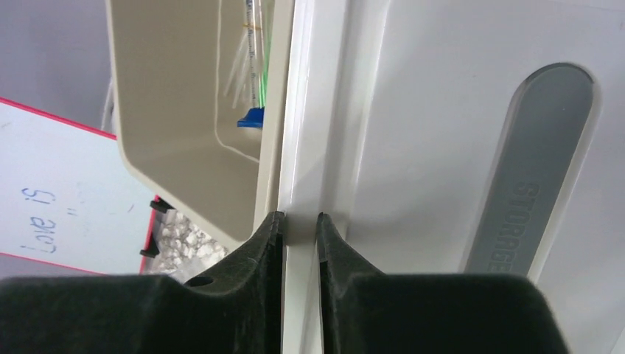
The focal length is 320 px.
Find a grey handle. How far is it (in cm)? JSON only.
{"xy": [531, 169], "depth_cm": 15.4}
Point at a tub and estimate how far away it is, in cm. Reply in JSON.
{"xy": [177, 111], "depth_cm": 30.8}
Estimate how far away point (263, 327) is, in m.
0.076
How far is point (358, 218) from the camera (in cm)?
16.1
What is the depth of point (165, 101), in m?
0.297
